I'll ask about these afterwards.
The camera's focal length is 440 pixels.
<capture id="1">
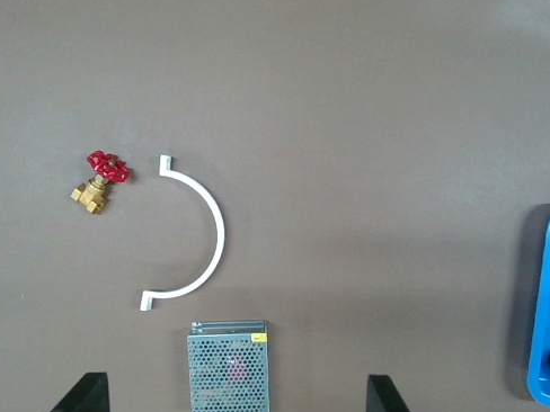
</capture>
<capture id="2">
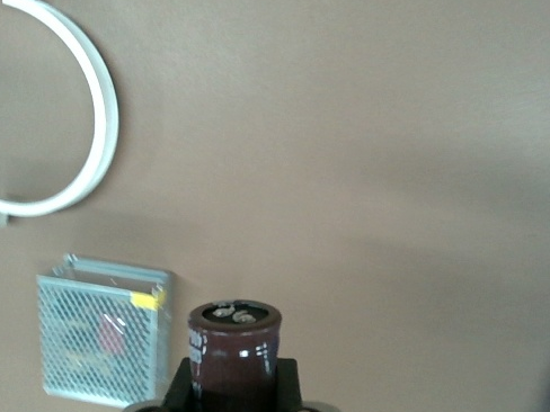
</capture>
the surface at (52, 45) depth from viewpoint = 13 inches
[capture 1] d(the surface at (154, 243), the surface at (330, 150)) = 10 inches
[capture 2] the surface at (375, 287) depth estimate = 14 inches
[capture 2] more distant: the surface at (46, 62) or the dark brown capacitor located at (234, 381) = the surface at (46, 62)
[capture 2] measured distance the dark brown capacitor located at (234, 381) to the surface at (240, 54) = 10 inches
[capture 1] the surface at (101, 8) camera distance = 22 inches
